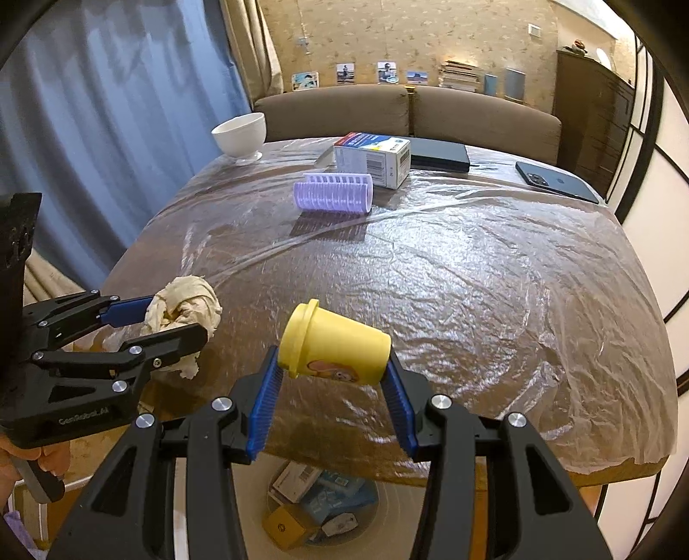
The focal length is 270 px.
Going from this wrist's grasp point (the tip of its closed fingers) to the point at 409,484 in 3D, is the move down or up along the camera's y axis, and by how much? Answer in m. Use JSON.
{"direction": "down", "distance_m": 0.068}

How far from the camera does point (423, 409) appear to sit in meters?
0.07

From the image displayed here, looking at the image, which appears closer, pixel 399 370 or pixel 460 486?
pixel 460 486

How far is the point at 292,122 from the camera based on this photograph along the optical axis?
4.460 feet

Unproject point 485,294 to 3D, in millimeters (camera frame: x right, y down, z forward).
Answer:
(116, 3, 174)

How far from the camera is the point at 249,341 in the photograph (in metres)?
0.18

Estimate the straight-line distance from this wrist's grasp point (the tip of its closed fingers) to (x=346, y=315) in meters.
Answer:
0.06

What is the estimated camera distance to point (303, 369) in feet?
0.34

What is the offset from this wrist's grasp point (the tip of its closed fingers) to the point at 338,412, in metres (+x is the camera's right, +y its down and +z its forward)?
(0.003, 0.034, 0.014)

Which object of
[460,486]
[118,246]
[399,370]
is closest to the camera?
[460,486]

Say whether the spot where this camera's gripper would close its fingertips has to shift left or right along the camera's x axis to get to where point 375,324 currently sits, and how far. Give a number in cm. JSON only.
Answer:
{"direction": "right", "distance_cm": 2.8}

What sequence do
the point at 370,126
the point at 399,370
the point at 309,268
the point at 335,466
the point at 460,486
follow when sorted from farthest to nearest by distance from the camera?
the point at 370,126, the point at 309,268, the point at 335,466, the point at 399,370, the point at 460,486

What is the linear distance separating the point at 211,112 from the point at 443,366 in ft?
4.76

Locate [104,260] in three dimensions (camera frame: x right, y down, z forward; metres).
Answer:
(-0.765, -0.101, 0.647)

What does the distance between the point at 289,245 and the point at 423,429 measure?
198 mm

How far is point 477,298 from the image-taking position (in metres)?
0.17

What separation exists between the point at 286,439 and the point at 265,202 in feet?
0.81

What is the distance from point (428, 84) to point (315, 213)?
1.61 m

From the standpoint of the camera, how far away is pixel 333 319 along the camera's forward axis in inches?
4.31

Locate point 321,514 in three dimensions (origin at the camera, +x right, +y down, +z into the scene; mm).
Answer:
(-15, 345, 302)

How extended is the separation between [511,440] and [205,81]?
1538 millimetres

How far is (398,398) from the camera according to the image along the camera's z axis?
0.08 metres

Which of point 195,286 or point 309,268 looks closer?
point 195,286

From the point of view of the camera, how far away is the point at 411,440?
65 mm

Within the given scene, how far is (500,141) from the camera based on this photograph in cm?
108.3

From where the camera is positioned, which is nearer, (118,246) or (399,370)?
(399,370)

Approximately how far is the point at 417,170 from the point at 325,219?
0.460ft
